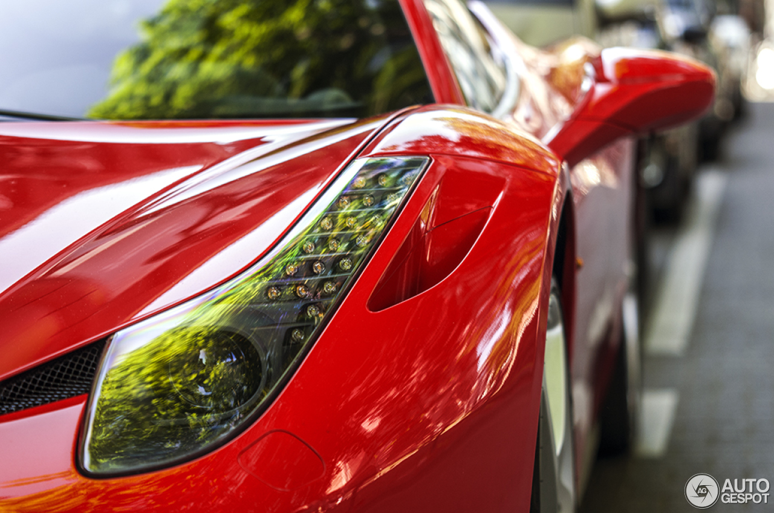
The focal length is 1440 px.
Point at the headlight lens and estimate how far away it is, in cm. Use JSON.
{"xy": [235, 331], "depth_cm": 179.2}
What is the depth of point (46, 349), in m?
1.770
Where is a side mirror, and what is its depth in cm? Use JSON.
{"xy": [632, 99], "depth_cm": 252.5}
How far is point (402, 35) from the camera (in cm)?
245.3
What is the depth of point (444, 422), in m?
1.791
